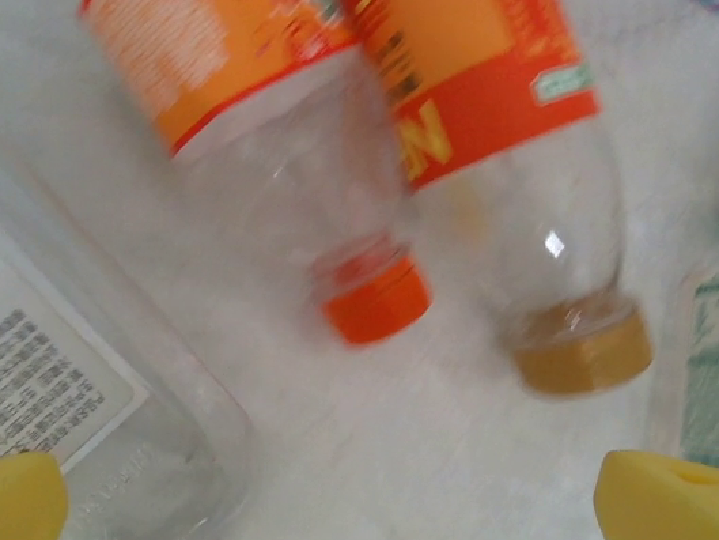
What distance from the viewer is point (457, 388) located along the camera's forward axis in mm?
180

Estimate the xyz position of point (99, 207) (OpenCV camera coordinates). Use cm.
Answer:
(-7.5, -1.8, 15.0)

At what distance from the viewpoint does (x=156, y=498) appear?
5.59 inches

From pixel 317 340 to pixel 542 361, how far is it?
67 millimetres

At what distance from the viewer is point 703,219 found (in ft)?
0.77

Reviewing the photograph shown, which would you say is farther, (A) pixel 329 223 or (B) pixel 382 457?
(B) pixel 382 457

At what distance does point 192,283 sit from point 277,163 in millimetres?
49

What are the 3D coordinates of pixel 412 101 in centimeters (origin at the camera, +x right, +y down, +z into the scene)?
(1.4, -4.6, 14.7)

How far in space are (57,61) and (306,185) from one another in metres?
0.09

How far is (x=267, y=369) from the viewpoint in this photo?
0.16 m

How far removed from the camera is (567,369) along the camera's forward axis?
0.15 m

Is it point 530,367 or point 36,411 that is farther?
point 530,367

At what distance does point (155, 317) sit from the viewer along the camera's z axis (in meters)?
0.15

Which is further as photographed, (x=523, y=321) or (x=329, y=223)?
(x=523, y=321)

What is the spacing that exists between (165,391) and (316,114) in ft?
0.28

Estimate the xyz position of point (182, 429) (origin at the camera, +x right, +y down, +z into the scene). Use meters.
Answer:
(-0.050, 0.045, 0.148)

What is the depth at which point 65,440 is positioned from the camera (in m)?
0.14

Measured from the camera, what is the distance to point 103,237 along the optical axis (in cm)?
14.9

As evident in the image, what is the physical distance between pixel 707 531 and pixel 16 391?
0.492ft

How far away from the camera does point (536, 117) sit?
138mm
